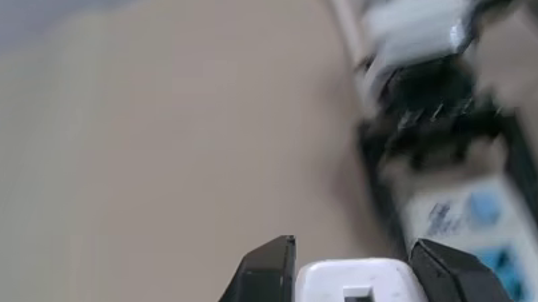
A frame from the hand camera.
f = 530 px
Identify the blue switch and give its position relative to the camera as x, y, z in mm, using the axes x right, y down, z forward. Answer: (90, -6, 260)
